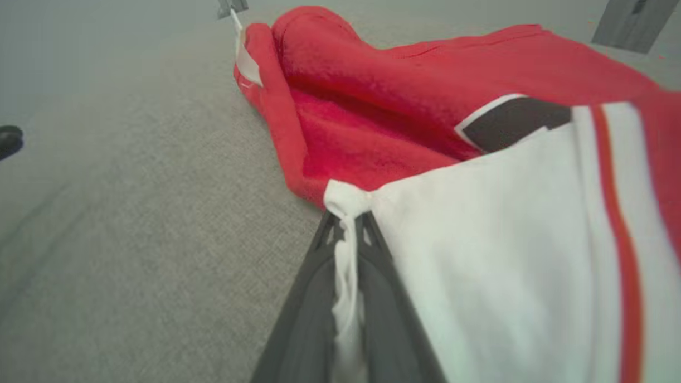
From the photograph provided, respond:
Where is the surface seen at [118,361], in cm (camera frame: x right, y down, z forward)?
(-8.7, 6.7, 10.4)

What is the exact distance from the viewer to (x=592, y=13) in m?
0.394

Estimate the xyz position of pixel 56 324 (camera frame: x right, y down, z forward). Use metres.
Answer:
(-0.131, 0.061, 0.119)

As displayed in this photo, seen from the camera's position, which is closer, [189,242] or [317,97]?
[189,242]

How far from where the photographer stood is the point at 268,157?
0.500 feet

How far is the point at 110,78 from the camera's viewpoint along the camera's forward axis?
260 mm

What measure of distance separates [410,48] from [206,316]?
202mm

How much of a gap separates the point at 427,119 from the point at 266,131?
0.315 feet

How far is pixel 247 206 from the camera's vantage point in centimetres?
13.5

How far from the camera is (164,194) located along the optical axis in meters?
0.150

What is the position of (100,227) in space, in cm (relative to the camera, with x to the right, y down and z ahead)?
(-13.1, 2.0, 14.6)

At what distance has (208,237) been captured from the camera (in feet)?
0.422

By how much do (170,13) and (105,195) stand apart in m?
0.896

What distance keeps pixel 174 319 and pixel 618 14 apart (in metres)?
0.626

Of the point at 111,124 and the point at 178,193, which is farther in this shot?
the point at 111,124

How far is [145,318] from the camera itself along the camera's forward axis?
11.2 centimetres

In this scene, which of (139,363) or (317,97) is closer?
(139,363)

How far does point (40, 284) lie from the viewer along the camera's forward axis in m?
0.134

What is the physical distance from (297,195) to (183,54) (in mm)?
231

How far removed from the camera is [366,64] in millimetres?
126

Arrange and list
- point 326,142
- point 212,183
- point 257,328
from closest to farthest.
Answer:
point 257,328
point 326,142
point 212,183

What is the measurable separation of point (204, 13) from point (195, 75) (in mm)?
832

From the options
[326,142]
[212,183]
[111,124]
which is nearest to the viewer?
[326,142]
